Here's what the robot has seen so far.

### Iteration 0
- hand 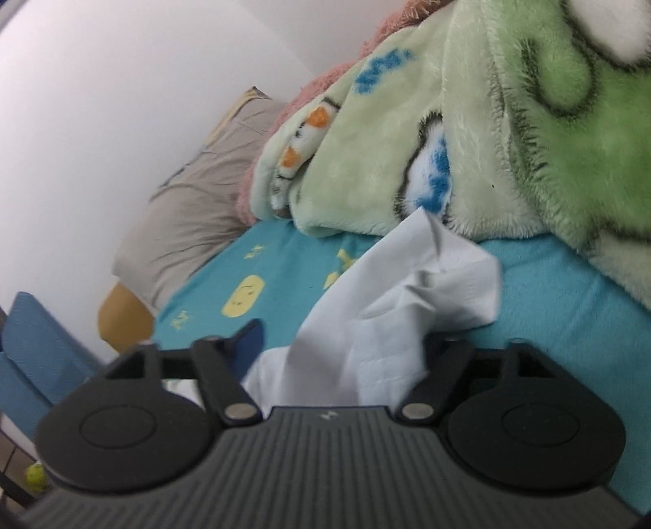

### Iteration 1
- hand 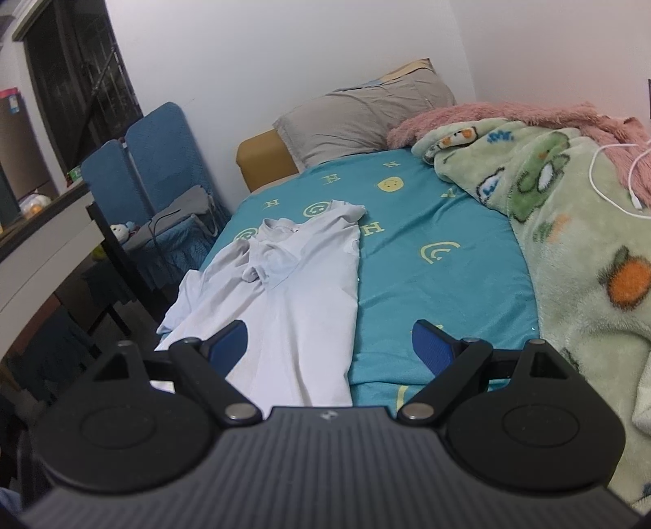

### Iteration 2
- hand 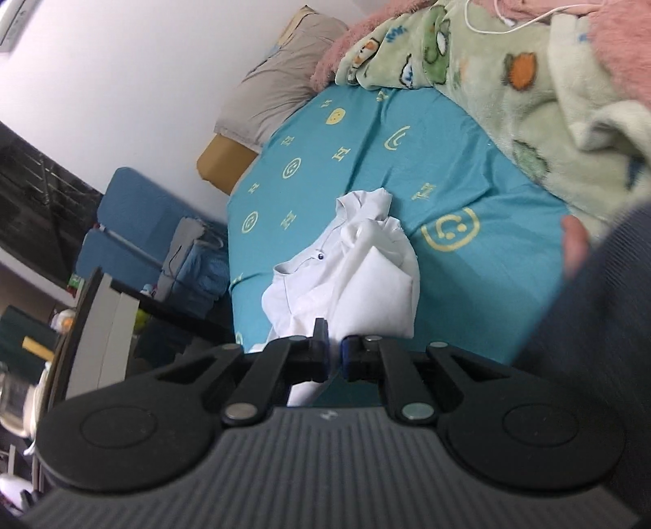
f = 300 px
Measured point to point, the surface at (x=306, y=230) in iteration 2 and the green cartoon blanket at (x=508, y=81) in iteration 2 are 47cm apart.
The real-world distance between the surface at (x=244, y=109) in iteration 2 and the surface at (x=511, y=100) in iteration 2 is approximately 104cm.
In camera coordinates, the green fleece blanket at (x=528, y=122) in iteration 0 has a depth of 10cm.
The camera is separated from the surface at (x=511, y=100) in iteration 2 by 29cm.
